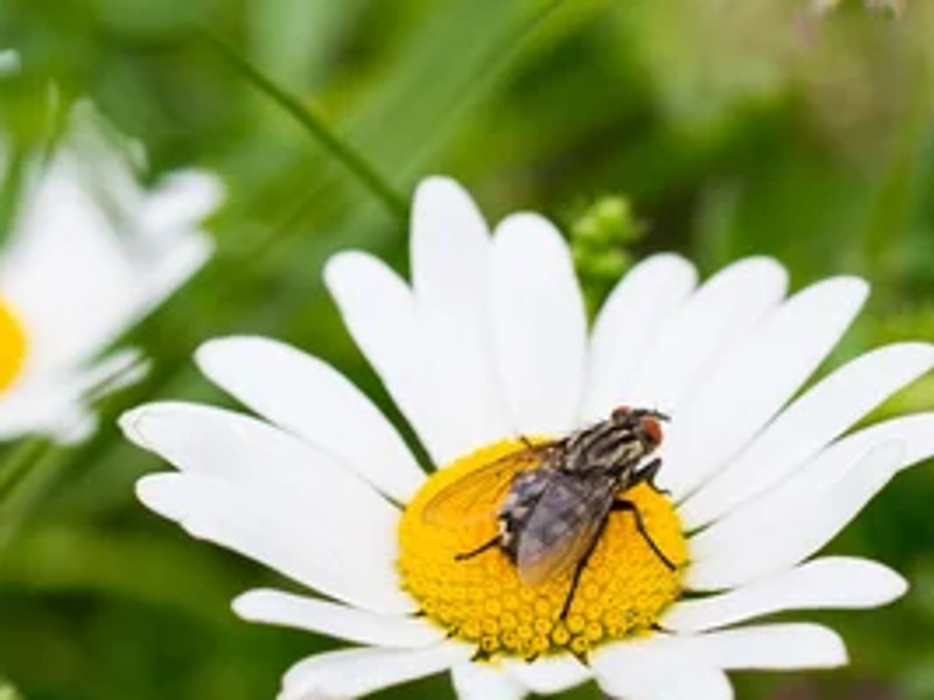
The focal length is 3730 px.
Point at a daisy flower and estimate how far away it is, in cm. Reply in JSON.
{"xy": [508, 397], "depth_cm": 18.2}
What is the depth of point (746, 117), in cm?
24.4
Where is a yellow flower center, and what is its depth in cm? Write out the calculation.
Location: (547, 603)
Edges: (400, 558), (680, 586)
Size in pixels = √((680 − 400)² + (586 − 558)²) = 281 px
Physical size ≈ 1.3 cm
Distance = focal length × physical size ÷ size in pixels = 3730 × 1.3 ÷ 281 = 17.3 cm
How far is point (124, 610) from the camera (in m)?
0.250
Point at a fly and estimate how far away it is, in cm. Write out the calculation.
Location: (561, 498)
Edges: (460, 554), (659, 446)
Size in pixels = √((659 − 460)² + (554 − 446)²) = 226 px
Physical size ≈ 1.0 cm
Distance = focal length × physical size ÷ size in pixels = 3730 × 1.0 ÷ 226 = 16.5 cm
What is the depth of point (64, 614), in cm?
26.0
